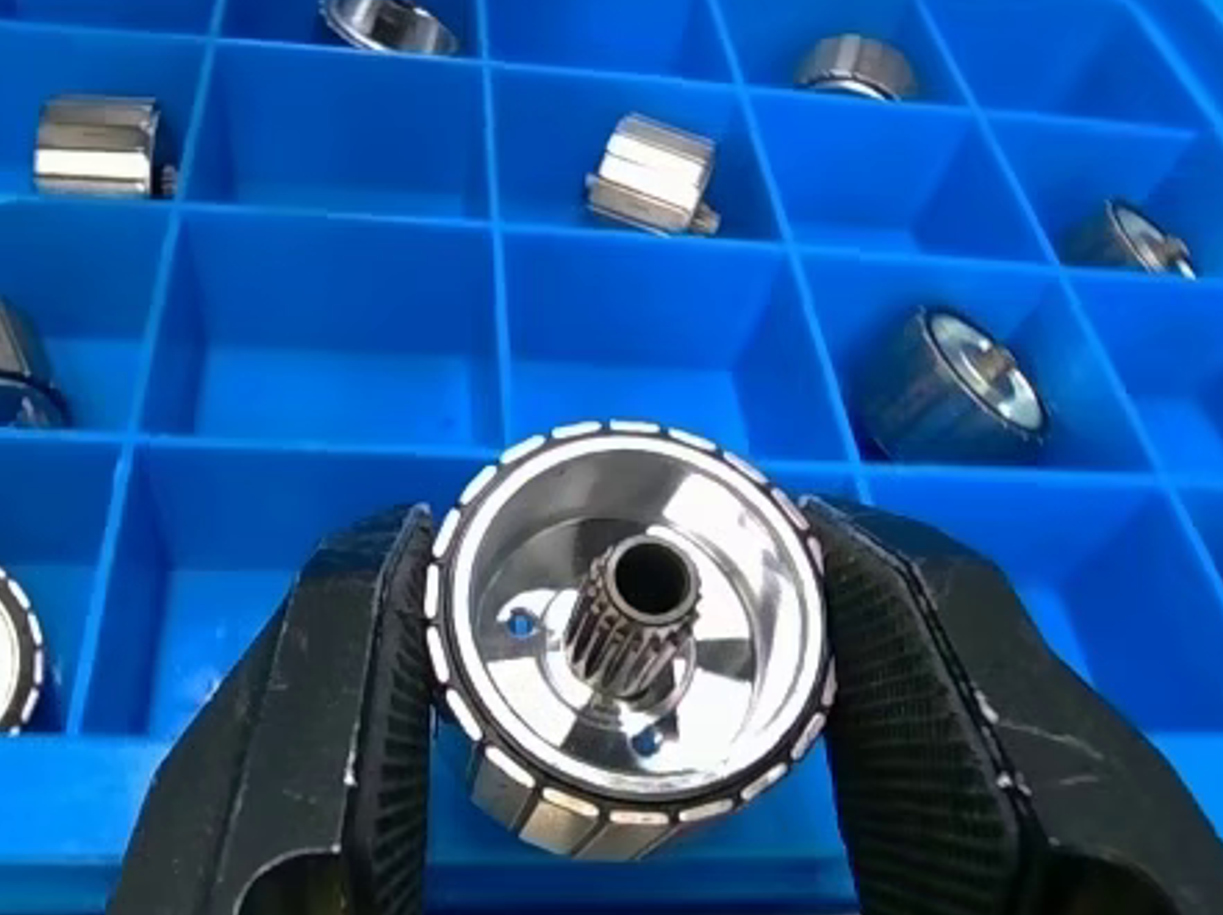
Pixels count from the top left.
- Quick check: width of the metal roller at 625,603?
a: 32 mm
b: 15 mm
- a: 32 mm
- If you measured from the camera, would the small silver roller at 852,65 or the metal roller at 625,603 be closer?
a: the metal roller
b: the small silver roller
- a: the metal roller
